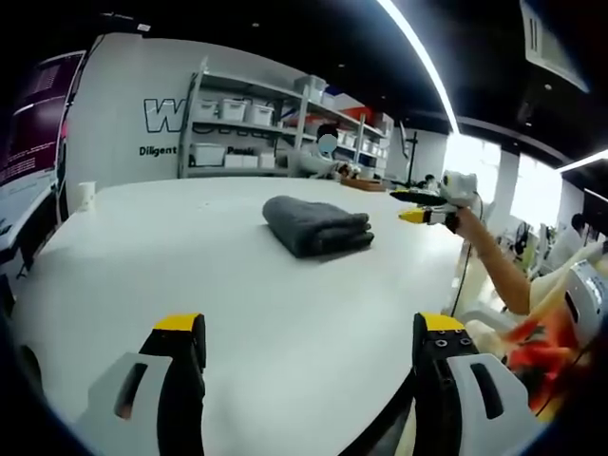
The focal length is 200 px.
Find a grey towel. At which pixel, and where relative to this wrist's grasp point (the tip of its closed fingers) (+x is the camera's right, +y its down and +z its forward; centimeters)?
(314, 226), offset (1.4, -5.2, 20.0)

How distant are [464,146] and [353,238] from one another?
20.019 feet

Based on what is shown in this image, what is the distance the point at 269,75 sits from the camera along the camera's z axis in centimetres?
252.9

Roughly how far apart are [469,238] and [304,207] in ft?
1.214

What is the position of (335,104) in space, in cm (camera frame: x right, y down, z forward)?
(60.3, -262.8, 371.9)

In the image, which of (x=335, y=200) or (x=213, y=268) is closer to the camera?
(x=213, y=268)

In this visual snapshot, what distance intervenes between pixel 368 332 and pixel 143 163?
2844 mm

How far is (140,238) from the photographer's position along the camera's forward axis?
0.933 ft

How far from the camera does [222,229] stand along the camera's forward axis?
0.392m

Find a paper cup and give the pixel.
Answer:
[87,198]

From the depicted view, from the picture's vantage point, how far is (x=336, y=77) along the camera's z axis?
3126 mm

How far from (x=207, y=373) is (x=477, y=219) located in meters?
0.509

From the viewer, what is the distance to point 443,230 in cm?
67.2

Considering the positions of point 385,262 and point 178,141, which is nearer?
point 385,262

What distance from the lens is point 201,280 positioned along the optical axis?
228 millimetres

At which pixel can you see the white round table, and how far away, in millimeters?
(189, 275), 231 millimeters

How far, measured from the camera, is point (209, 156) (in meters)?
2.131

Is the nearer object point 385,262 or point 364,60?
point 385,262

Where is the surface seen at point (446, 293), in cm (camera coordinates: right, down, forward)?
(23.5, 11.0, 26.7)

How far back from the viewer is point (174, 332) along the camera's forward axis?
75mm
